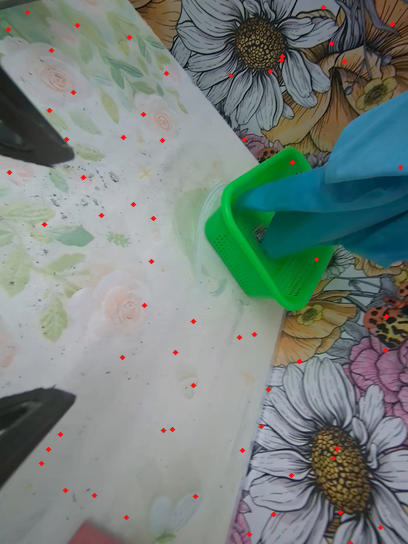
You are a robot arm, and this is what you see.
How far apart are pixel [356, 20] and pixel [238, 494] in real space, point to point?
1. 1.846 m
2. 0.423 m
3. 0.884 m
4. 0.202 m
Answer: 3
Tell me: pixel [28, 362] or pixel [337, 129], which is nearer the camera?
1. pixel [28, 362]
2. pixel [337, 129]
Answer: 1
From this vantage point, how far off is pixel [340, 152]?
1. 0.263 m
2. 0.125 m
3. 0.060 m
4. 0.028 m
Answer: 1
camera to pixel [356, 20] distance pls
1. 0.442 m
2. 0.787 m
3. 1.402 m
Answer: 1
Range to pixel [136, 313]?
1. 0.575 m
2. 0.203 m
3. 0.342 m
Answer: 3
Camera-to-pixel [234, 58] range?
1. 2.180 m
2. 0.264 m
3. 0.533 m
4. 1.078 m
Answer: 3
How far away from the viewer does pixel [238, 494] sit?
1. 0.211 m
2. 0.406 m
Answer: 2
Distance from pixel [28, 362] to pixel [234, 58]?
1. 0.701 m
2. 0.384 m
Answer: 1
